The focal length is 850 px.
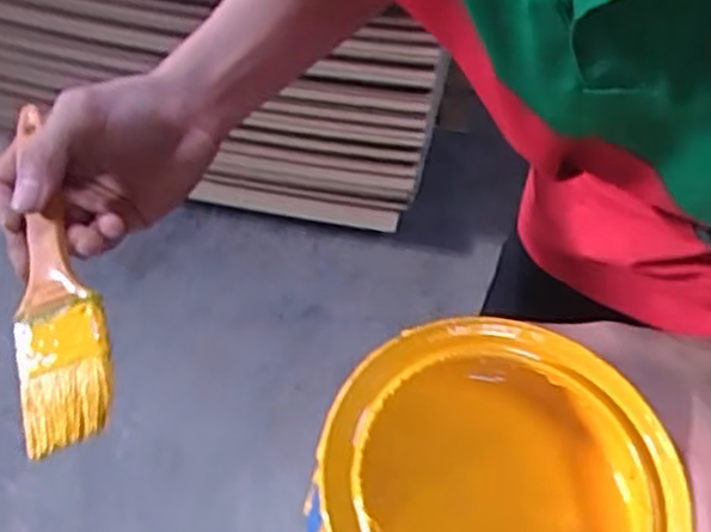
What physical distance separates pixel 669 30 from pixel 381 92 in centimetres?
104.5

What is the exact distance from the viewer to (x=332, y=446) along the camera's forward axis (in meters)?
0.245

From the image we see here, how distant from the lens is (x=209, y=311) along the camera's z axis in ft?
5.259

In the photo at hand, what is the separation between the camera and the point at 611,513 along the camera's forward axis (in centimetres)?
28.4

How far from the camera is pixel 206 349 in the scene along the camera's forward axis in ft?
5.068

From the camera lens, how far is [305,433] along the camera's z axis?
1.462 metres

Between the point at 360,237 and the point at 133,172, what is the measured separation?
126.6 cm

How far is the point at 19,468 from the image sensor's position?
1.411 m

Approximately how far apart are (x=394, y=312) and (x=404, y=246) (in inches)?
5.66

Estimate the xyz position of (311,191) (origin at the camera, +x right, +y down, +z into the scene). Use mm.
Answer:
(-82, -138, 1576)

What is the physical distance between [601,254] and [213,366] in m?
1.053

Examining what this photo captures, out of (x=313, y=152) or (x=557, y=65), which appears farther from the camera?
(x=313, y=152)

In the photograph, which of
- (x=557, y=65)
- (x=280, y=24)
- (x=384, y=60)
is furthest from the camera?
(x=384, y=60)

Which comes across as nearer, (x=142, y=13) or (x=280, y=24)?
(x=280, y=24)

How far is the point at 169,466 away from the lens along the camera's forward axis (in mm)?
1441

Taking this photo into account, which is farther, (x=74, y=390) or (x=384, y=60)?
(x=384, y=60)

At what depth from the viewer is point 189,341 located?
1547mm

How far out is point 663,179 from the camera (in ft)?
1.380

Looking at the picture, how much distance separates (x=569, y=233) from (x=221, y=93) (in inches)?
10.40

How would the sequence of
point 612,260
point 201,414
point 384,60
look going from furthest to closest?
point 201,414
point 384,60
point 612,260

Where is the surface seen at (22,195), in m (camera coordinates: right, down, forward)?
(-0.164, -0.035, 0.416)

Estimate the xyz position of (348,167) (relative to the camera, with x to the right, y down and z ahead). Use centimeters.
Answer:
(-1.3, -17.3, 149.2)

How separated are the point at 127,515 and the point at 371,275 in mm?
638
